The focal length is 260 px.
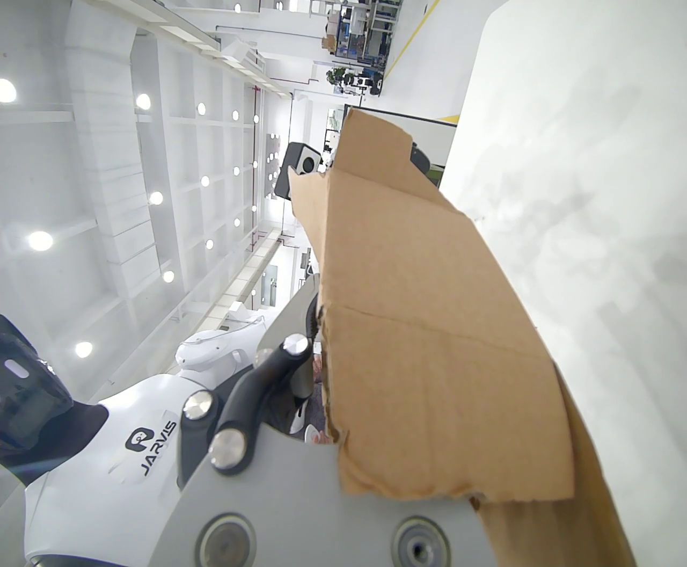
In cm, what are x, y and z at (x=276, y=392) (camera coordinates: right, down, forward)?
(-1.7, 3.5, 7.2)

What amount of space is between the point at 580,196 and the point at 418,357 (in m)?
0.299

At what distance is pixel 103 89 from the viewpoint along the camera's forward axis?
3.496m

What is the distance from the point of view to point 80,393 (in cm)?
362.3

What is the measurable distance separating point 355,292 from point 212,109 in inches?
291.73

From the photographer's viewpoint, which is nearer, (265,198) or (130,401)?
(130,401)

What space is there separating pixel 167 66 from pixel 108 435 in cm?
628.0

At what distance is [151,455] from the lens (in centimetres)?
31.1

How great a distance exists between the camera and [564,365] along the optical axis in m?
0.236

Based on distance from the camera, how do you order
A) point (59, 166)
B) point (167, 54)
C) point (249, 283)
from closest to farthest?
point (59, 166)
point (167, 54)
point (249, 283)

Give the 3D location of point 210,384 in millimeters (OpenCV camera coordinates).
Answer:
(-260, 238, 523)

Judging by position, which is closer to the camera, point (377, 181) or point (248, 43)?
point (377, 181)

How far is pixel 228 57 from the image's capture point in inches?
206.77

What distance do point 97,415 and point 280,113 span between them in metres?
8.262

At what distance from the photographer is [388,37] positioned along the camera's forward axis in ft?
14.217

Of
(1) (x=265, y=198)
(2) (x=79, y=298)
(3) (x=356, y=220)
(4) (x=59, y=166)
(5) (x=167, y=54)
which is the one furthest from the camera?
(1) (x=265, y=198)

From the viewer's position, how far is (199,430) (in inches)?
2.58

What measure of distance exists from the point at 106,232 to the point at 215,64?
14.733 feet

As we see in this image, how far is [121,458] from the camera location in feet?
0.986

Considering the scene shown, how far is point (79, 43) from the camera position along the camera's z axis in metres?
2.981

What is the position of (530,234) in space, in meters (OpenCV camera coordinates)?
(0.244, -0.044, 0.303)

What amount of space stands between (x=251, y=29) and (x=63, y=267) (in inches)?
228.06
